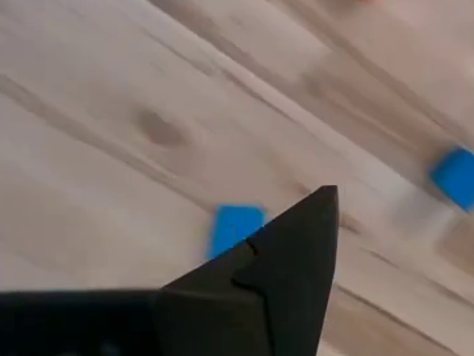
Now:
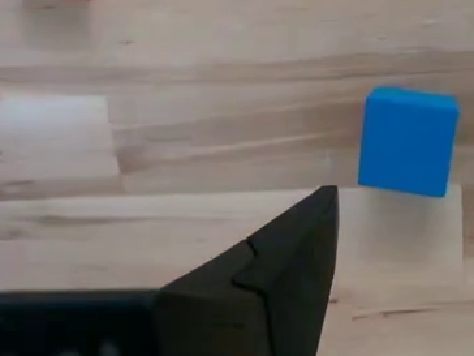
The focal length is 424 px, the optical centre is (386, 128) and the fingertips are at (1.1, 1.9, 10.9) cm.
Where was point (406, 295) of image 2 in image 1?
[394, 250]
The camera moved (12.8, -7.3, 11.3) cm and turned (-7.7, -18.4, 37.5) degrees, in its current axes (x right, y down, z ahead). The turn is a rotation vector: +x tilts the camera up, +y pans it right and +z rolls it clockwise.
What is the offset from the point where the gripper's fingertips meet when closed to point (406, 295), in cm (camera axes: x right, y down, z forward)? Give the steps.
Same point in image 1: (394, 250)
Lens distortion: small
Corrected for the turn = (394, 250) rotated by (7.7, 18.4, -37.5) degrees = (585, 125)
Shift in x = 585 - 406 = 179 px
Pixels from centre = 585 - 386 = 199 px
Depth = (focal length * move right - pixels from centre * move ahead) / shift = (424 * 12.8 - 199 * 11.3) / 179 = (5427.2 - 2248.7) / 179 = 3178.5 / 179 = 17.8 cm
Right of the camera = (x - centre x) * depth / focal length = (406 - 386) * 17.8 / 424 = 0.8 cm
Down from the camera = (y - centre y) * depth / focal length = (295 - 128) * 17.8 / 424 = 7.0 cm
From the fingertips = (right, down, depth) - fingertips = (0.8, 7.0, 17.8) - (1.1, 1.9, 10.9) = (-0.3, 5.1, 6.9) cm
Would closing now pinch that exact spot? no
